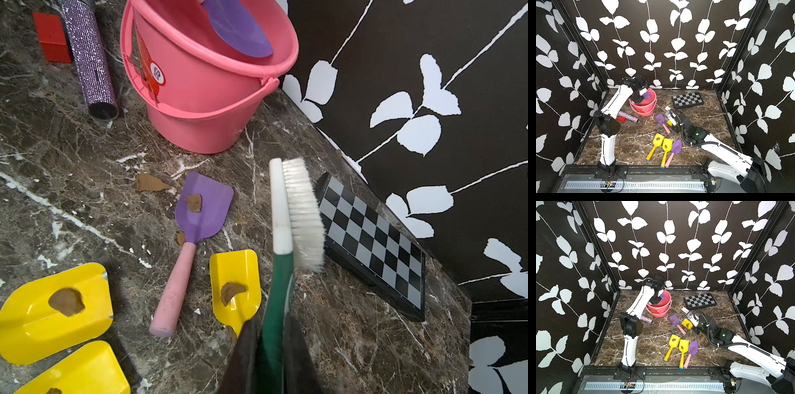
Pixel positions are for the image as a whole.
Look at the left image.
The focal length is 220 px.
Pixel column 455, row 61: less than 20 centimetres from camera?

no

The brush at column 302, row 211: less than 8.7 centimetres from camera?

no

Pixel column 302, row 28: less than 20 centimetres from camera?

no

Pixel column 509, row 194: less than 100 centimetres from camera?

yes

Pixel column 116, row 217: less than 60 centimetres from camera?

yes

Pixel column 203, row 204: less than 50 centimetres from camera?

yes

